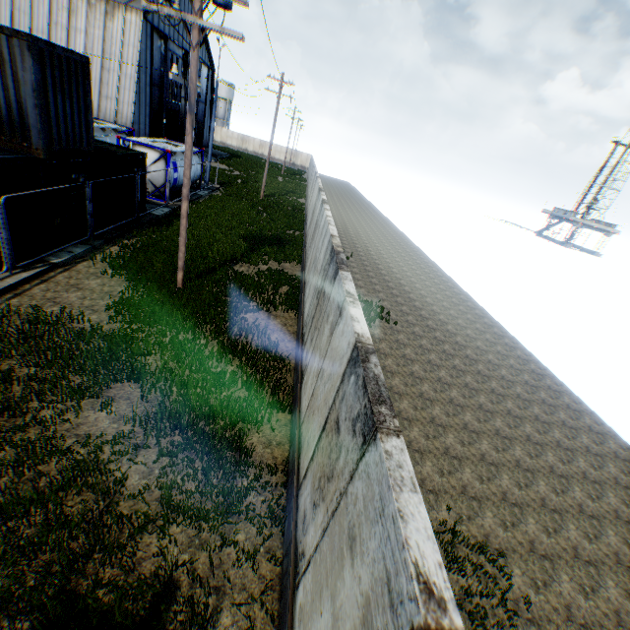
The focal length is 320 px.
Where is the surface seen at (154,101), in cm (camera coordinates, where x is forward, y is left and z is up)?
(3353, 1713, 2269)

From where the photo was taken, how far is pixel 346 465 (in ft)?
9.91

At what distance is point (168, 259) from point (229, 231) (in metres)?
5.81

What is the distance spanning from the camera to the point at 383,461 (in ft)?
7.50

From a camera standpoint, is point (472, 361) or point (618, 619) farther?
point (472, 361)

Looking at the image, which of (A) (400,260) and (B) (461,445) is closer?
(B) (461,445)

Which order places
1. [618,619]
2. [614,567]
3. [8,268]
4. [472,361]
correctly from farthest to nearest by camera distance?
[472,361] → [8,268] → [614,567] → [618,619]

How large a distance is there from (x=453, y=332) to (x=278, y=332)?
849 centimetres

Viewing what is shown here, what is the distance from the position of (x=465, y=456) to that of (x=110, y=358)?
8741mm

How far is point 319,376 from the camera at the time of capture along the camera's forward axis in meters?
5.30

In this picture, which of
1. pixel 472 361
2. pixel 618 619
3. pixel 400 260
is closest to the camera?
pixel 618 619

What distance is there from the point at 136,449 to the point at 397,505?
5.47 metres

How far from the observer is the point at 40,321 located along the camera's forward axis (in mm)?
7824

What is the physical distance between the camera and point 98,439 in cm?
578

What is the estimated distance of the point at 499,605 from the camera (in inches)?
202

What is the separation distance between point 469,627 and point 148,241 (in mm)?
15243

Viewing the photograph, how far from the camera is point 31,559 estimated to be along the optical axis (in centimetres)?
406

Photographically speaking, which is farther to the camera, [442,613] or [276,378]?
[276,378]

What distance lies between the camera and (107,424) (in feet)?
19.9

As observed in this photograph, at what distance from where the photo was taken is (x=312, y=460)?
4.45 metres

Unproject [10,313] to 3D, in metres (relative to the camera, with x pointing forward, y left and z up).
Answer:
(7.80, 7.55, 0.04)

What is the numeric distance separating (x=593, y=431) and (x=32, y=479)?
14522mm

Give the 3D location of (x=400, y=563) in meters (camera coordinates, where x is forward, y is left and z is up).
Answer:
(1.79, -0.49, -1.42)
